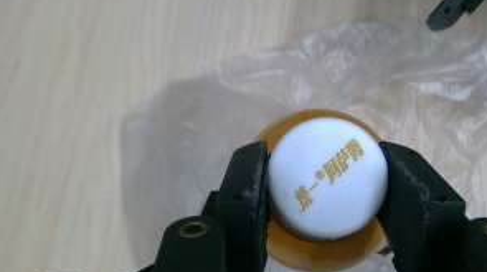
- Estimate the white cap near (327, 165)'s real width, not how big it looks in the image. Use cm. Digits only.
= 3.0
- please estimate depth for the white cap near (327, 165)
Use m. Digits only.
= 0.091
